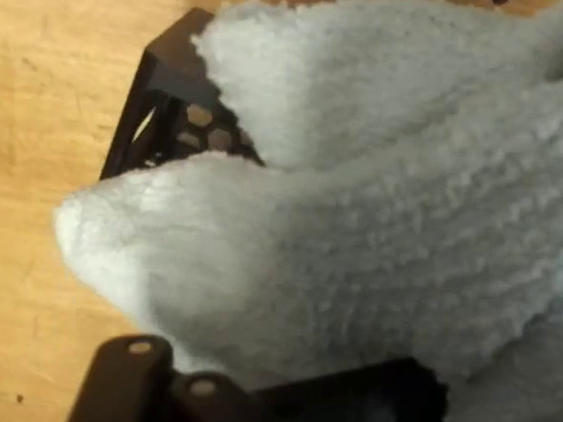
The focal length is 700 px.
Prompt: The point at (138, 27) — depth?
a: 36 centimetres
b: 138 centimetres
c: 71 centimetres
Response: a

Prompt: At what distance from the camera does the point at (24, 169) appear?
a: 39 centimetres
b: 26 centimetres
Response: a

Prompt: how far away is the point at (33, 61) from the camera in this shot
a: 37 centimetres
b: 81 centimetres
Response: a

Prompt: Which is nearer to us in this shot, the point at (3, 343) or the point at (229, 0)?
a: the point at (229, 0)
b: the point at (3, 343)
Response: a

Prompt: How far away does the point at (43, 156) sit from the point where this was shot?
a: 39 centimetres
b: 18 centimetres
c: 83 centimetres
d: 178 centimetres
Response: a

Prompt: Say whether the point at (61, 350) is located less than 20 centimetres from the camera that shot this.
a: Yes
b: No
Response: b

